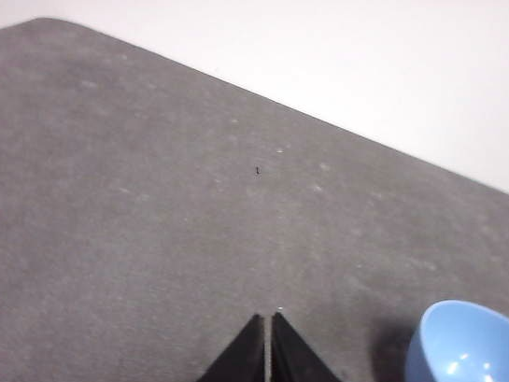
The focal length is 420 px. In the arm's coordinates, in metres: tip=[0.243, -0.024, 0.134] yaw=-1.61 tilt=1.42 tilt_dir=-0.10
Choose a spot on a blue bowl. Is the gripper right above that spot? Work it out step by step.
Blue bowl: pixel (481, 373)
Spot straight below the gripper: below the picture
Gap right in the picture: about 0.202 m
Gap up in the picture: about 0.124 m
Picture right, in the arm's axes = (cos(yaw), sin(yaw)) = (cos(-1.61), sin(-1.61)) = (-0.039, -0.999)
Picture up, in the arm's axes = (-sin(yaw), cos(yaw)) = (0.999, -0.039)
Move = gap right * picture right + gap up * picture up = 0.202 * (-0.039, -0.999) + 0.124 * (0.999, -0.039) = (0.116, -0.207) m
Goal = tip + move = (0.243, -0.024) + (0.116, -0.207) = (0.359, -0.231) m
Distance to move = sqrt(0.116^2 + (-0.207)^2) = 0.237 m
Lined up (within 0.02 m)? 0.237 >= 0.02, so no
